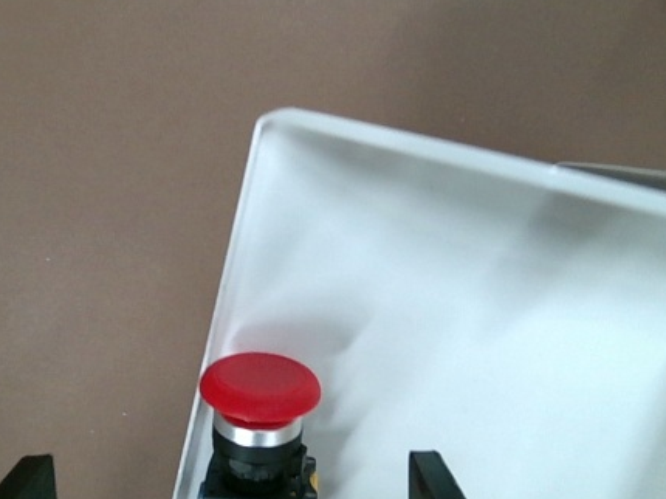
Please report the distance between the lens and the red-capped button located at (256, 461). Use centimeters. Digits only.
18.7
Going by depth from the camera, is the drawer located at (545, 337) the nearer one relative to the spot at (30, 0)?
Yes
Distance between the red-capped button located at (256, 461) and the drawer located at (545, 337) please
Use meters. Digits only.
0.107
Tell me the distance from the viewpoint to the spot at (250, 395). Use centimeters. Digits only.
18.4
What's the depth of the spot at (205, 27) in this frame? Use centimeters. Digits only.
32.0
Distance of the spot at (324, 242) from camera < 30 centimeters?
Yes
